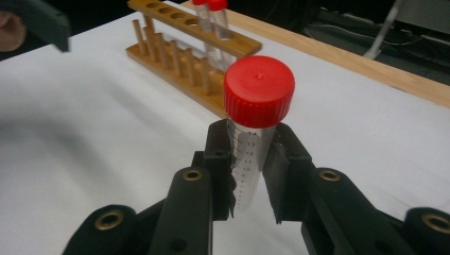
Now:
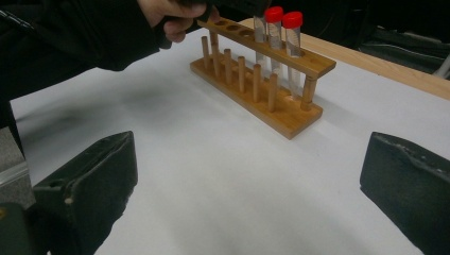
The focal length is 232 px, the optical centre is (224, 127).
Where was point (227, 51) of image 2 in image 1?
[159, 35]
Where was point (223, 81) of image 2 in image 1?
[160, 66]
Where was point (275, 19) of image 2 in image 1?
[202, 1]
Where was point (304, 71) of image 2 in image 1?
[232, 53]
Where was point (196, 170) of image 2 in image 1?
[133, 159]
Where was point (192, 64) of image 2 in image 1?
[128, 50]
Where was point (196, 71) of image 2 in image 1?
[133, 57]
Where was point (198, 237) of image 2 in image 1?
hidden
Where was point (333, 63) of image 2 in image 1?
[259, 44]
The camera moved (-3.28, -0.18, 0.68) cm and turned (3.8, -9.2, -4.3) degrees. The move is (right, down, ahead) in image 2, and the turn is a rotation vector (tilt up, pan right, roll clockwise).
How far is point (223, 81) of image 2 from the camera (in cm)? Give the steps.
Same point in image 1: (160, 66)
Lens distortion: small
With the camera's turn undone = (160, 66) rotated by (-3.8, 9.2, 4.3) degrees = (203, 81)
Disparity in x = 203 - 223 = -20 px
Pixels from centre = 203 - 224 = -21 px
Depth = (focal length * move right - pixels from centre * move ahead) / disparity = (232 * (-3.28) - (-21) * 0.68) / (-20) = (-760.96 - (-14.28)) / (-20) = -746.68 / (-20) = 37.3 cm
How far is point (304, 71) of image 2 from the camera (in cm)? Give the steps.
Same point in image 1: (232, 53)
Lens distortion: small
With the camera's turn undone = (232, 53) rotated by (-3.8, 9.2, 4.3) degrees = (274, 71)
Disparity in x = 274 - 304 = -30 px
Pixels from centre = 274 - 224 = 50 px
Depth = (focal length * move right - pixels from centre * move ahead) / disparity = (232 * (-3.28) - 50 * 0.68) / (-30) = (-760.96 - 34) / (-30) = -794.96 / (-30) = 26.5 cm
